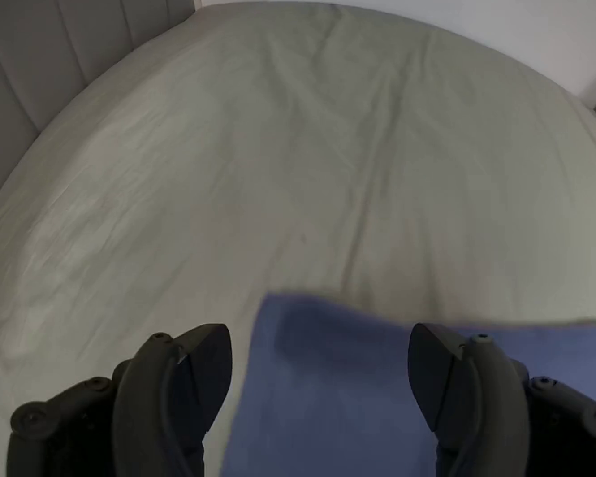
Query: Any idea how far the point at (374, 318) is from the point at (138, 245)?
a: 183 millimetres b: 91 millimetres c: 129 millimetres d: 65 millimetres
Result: a
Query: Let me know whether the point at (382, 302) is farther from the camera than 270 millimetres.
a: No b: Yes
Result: a
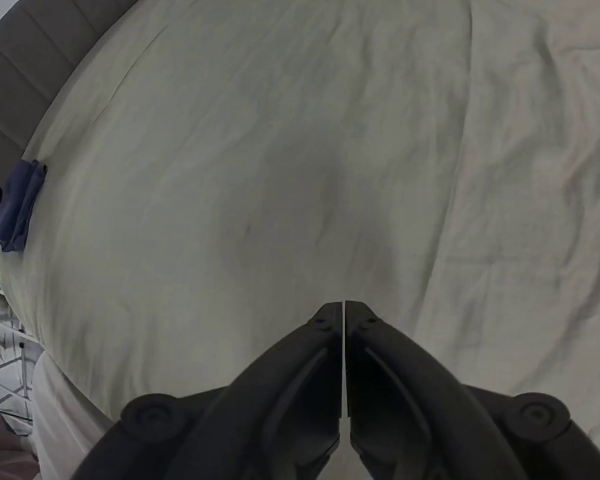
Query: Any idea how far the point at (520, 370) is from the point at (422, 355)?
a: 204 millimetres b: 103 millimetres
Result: b
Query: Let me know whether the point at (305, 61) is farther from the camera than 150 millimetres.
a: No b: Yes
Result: b
